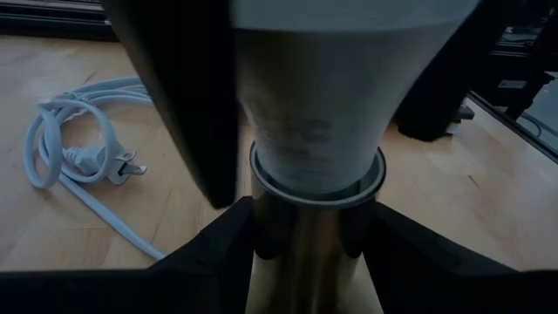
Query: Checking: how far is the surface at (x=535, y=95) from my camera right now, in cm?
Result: 47.6 cm, roughly.
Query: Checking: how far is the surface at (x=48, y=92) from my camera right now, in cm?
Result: 24.6 cm, roughly.
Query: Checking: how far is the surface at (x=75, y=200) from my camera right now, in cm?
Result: 15.8 cm, roughly.
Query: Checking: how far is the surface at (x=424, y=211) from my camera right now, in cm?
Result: 17.9 cm, roughly.
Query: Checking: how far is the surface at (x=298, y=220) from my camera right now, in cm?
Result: 7.2 cm, roughly.
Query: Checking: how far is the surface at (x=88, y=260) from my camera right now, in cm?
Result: 13.2 cm, roughly.
